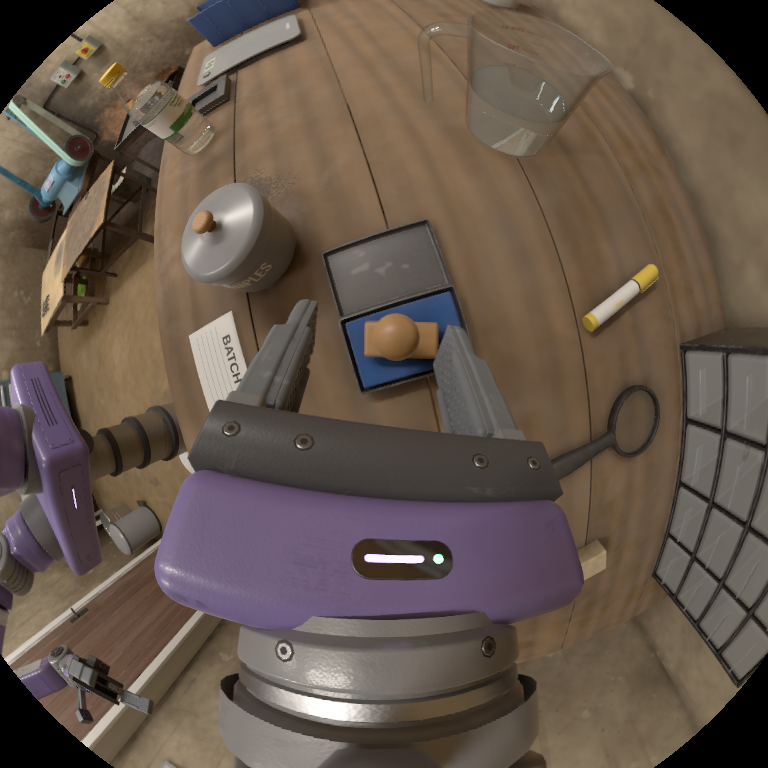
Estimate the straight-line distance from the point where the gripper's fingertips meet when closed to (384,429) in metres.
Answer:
0.091

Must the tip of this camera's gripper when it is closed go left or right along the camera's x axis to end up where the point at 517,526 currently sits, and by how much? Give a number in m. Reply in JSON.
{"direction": "right", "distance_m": 0.032}

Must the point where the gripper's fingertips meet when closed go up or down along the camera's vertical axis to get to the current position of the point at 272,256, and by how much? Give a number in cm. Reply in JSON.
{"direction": "up", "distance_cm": 9.1}

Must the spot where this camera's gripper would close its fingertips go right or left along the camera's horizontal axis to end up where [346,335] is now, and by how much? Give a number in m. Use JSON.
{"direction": "left", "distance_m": 0.033}

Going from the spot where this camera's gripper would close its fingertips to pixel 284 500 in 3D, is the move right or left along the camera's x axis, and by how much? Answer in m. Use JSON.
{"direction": "left", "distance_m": 0.017}

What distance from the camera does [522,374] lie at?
0.250m

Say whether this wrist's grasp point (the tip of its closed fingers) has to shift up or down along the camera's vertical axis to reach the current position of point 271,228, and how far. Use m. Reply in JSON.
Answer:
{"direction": "up", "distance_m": 0.108}

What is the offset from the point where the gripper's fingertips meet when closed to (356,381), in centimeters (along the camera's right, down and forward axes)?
(-2.3, 2.5, 10.4)

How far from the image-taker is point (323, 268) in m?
0.262

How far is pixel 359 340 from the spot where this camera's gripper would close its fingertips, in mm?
104

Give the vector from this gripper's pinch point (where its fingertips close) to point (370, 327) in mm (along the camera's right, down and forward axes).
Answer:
(-9, -20, 82)

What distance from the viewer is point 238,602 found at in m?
0.032

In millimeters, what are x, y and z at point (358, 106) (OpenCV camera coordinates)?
(-32, -345, 230)

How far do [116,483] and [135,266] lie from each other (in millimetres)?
1727

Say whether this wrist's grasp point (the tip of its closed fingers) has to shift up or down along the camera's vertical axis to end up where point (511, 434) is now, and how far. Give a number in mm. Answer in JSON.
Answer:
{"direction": "down", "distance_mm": 44}

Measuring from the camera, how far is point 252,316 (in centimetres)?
28.2

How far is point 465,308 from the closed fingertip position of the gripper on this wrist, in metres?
0.134

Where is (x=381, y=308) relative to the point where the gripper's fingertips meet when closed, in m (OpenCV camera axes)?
(0.000, -0.041, 0.099)

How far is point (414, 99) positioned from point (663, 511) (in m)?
0.656

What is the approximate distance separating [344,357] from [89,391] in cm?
266.7
